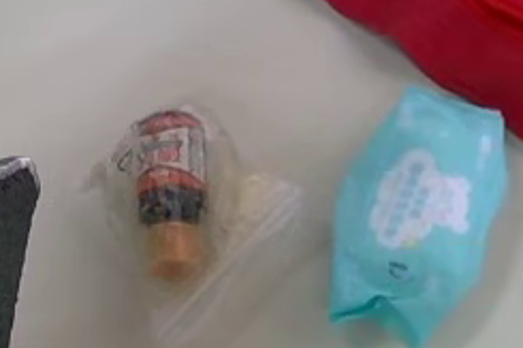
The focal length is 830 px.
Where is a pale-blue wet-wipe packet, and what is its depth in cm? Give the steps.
Pixel: (421, 197)
Endpoints: (340, 192), (485, 240)
Size in pixels = √((485 − 340)² + (240 − 192)²) = 153 px
Real size ≈ 5.2 cm
Depth = focal length × real size / size in pixels = 830 × 5.2 / 153 = 28.2 cm
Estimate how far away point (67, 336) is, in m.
0.282
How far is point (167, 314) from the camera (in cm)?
28.5
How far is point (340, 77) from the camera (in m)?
0.345
